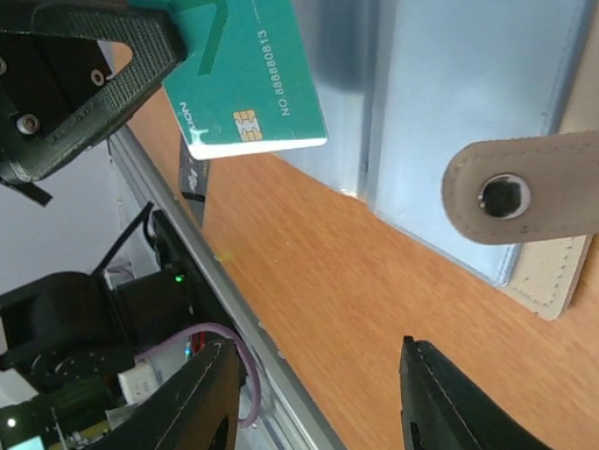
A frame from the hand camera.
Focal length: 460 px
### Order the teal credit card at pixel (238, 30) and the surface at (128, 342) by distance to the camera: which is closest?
The teal credit card at pixel (238, 30).

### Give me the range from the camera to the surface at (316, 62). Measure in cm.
It's roughly 17.4cm from the lens.

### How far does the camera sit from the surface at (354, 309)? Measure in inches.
It's about 8.7in away.

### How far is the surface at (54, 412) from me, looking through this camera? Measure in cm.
Looks like 328.5cm.

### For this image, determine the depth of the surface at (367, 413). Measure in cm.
It's about 23.9cm away.

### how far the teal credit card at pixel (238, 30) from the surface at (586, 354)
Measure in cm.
Straight line: 13.4cm.

